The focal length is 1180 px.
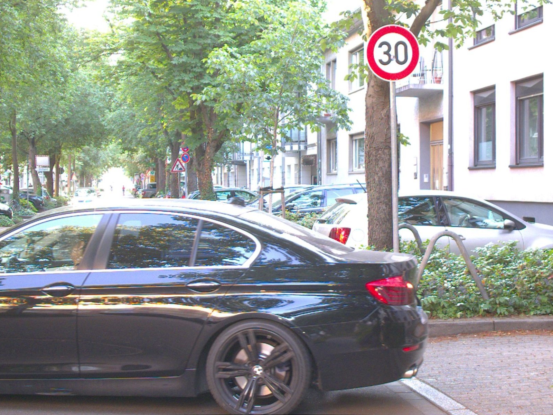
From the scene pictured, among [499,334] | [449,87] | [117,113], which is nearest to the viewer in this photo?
[499,334]

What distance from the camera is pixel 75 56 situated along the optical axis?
140ft

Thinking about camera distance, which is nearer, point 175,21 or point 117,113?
point 175,21

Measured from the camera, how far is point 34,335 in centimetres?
780

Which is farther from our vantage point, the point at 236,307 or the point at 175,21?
the point at 175,21

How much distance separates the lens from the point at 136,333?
770 cm

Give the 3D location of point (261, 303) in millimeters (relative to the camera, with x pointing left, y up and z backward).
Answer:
(96, -611, -7591)

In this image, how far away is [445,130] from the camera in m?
35.5

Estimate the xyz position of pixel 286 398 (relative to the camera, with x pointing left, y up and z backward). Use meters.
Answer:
(-0.06, -1.21, -7.58)

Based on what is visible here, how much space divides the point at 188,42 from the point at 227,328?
3312cm

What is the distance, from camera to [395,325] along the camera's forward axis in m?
7.61

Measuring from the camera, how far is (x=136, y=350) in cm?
778

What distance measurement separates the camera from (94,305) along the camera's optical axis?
7711mm

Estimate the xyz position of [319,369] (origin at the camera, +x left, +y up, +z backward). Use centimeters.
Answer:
(-28, -104, -767)

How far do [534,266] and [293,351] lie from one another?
19.3ft

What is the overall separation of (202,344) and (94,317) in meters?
0.74

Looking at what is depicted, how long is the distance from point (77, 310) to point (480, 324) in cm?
532

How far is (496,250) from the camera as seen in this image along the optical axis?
14102 mm

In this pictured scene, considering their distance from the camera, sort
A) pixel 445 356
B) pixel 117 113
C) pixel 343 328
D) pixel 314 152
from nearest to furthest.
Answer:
pixel 343 328
pixel 445 356
pixel 314 152
pixel 117 113

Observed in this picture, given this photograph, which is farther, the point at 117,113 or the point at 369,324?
the point at 117,113

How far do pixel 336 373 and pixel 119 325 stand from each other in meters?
1.43

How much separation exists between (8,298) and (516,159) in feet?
68.0

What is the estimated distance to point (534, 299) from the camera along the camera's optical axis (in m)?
12.7
